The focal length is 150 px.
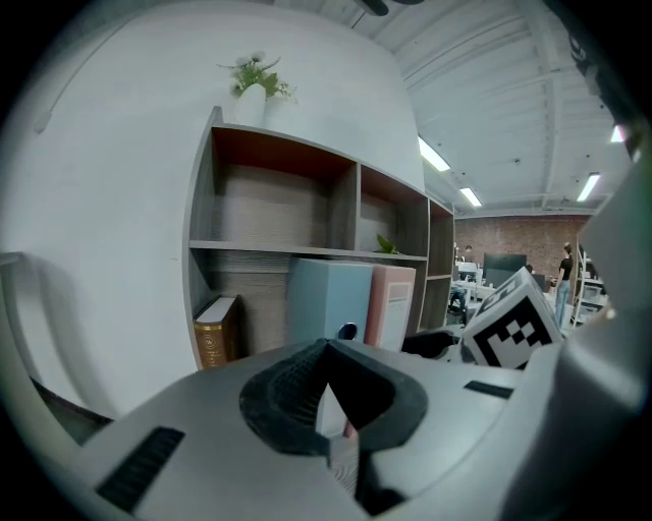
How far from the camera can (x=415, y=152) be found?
0.629 m

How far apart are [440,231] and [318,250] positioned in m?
0.656

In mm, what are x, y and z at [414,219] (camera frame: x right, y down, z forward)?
(322, -156, 496)

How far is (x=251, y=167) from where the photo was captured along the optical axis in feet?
1.082

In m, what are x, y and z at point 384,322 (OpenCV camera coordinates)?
(0.075, 0.075, 0.178)

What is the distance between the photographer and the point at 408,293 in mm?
191

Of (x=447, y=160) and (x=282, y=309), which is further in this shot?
(x=447, y=160)

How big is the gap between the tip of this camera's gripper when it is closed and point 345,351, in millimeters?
21

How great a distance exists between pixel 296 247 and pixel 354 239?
129 millimetres

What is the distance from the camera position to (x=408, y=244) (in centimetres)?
52.2

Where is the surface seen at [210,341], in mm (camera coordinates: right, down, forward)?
(-171, 119, 184)

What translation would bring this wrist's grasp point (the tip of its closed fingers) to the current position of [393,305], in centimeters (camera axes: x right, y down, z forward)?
(8.0, 0.2, 7.1)

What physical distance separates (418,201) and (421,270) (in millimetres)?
241

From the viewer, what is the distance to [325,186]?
425 millimetres

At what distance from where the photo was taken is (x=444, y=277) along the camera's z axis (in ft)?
1.750

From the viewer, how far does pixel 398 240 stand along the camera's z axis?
21.98 inches

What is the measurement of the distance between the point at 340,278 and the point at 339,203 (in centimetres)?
26.3

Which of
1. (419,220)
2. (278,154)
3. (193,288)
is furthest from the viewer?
(419,220)

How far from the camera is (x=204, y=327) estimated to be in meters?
0.182

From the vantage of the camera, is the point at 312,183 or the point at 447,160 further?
the point at 447,160

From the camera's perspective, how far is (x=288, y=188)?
379 mm

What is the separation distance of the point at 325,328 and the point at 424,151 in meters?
2.369

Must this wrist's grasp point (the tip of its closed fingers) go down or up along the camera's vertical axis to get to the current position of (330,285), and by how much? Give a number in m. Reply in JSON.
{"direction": "up", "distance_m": 0.028}

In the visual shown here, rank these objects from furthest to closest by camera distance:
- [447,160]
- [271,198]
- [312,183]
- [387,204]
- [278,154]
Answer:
[447,160]
[387,204]
[312,183]
[271,198]
[278,154]

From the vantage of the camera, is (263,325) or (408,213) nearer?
(263,325)

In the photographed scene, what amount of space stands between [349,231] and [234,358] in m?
0.362

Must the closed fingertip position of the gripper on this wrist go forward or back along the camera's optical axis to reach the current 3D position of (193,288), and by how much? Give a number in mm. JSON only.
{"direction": "forward", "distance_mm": 94}
